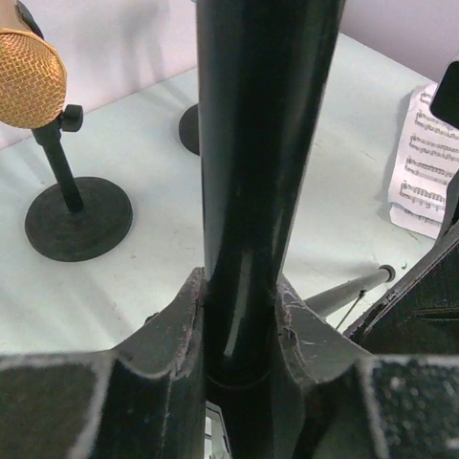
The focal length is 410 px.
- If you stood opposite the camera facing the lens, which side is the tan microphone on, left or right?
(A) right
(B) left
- A
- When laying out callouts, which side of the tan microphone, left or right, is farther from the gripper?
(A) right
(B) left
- B
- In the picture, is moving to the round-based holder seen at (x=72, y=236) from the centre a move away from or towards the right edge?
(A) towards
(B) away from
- B
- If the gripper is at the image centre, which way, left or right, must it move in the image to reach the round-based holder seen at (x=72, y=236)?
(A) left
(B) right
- A
